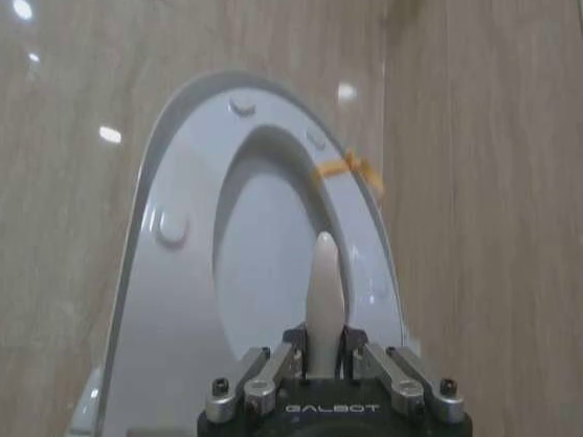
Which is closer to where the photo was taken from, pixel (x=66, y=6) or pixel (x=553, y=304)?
pixel (x=553, y=304)
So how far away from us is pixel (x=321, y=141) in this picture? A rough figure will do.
23 inches
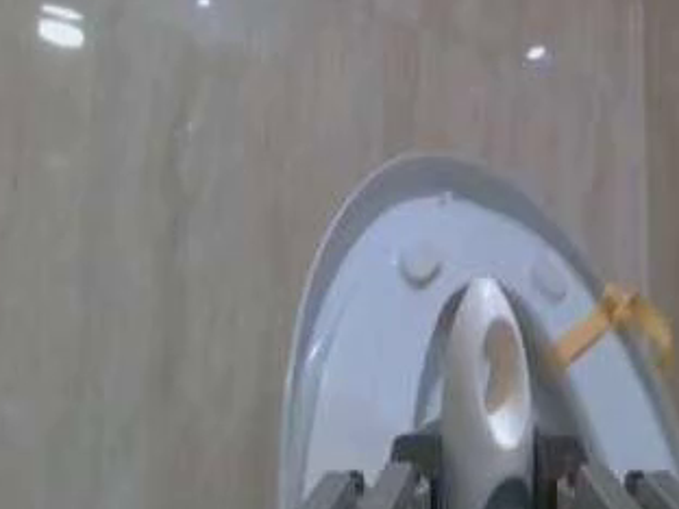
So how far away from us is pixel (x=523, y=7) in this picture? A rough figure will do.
40 inches
